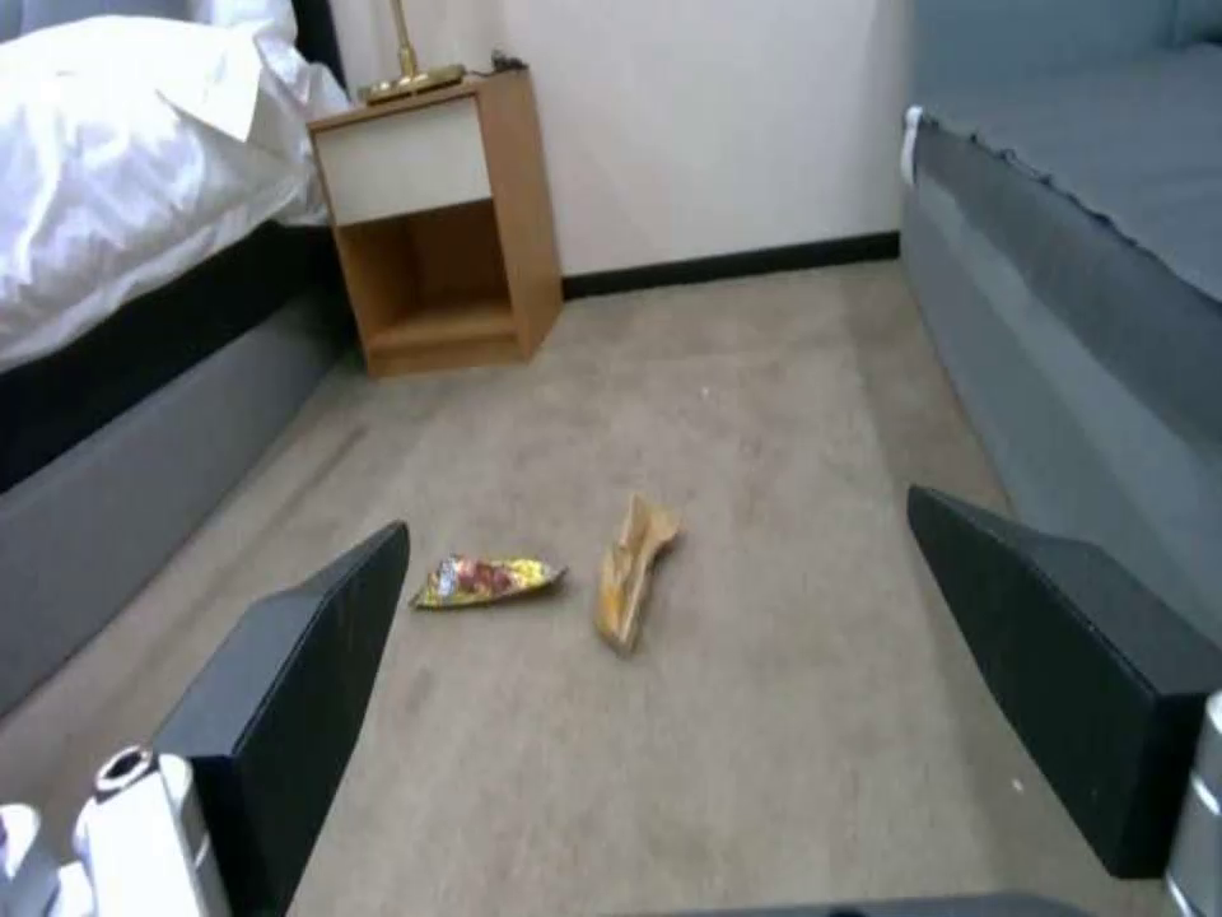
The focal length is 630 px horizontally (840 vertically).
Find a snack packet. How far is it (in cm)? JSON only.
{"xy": [465, 581], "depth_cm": 81.5}
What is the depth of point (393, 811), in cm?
59.1
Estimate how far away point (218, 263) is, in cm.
115.9
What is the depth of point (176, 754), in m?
0.073
